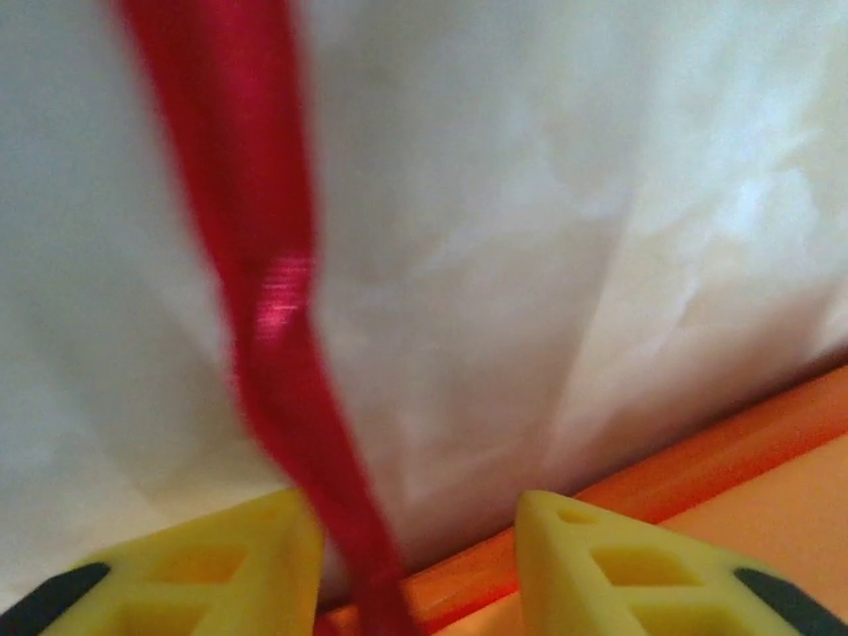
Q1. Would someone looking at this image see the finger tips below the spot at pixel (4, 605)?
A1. No.

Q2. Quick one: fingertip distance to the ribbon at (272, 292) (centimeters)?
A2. 5.4 centimeters.

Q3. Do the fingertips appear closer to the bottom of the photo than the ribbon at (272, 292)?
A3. Yes.

